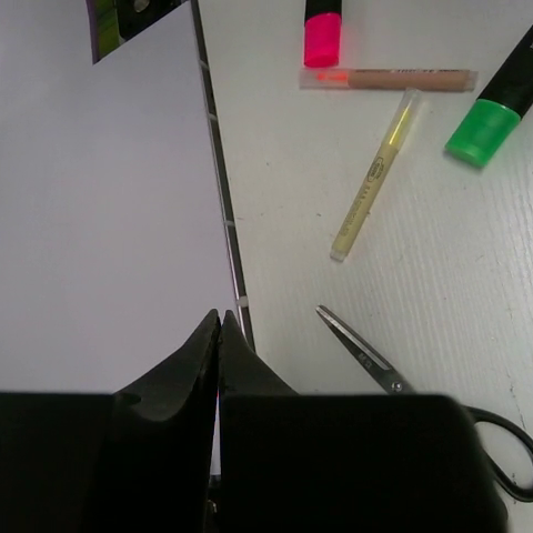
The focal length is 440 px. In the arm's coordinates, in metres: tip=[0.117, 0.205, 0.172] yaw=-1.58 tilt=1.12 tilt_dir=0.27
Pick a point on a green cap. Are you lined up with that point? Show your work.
Green cap: pixel (489, 122)
Where the gripper would land if it went straight down: (347, 333)
Offset right in the image ≈ 0.091 m
Offset up in the image ≈ 0.119 m
Image right, in the arm's axes = (cos(yaw), sin(yaw)) = (cos(-1.58), sin(-1.58)) = (-0.009, -1.000)
Image up, in the arm's axes = (-sin(yaw), cos(yaw)) = (1.000, -0.009)
Move = offset right × image right + offset up × image up = 0.091 × (-0.009, -1.000) + 0.119 × (1.000, -0.009) = (0.118, -0.092) m
Target = tip + move = (0.117, 0.205) + (0.118, -0.092) = (0.235, 0.113) m
Length of the move = √(0.118² + (-0.092)²) = 0.150 m
Lined up (within 0.02 m)? 0.150 ≥ 0.02, so no
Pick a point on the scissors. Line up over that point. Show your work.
Scissors: pixel (378, 366)
Where the gripper would land if it went straight down: (347, 333)
Offset right in the image ≈ 0.019 m
Offset up in the image ≈ -0.022 m
Image right, in the arm's axes = (cos(yaw), sin(yaw)) = (cos(-1.58), sin(-1.58)) = (-0.009, -1.000)
Image up, in the arm's axes = (-sin(yaw), cos(yaw)) = (1.000, -0.009)
Move = offset right × image right + offset up × image up = 0.019 × (-0.009, -1.000) + (-0.022) × (1.000, -0.009) = (-0.022, -0.019) m
Target = tip + move = (0.117, 0.205) + (-0.022, -0.019) = (0.095, 0.186) m
Length of the move = √((-0.022)² + (-0.019)²) = 0.029 m
Lined up before moving (within 0.02 m)? 0.029 ≥ 0.02, so no
